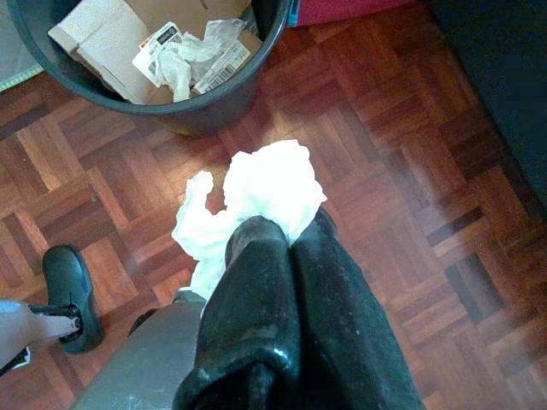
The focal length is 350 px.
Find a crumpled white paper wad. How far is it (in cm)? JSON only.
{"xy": [266, 183], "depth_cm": 8.9}
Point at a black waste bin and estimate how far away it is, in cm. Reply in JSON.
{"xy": [206, 106], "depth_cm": 38.5}
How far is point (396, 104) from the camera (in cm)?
65.1
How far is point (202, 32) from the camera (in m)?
0.494
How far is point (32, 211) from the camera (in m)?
0.625
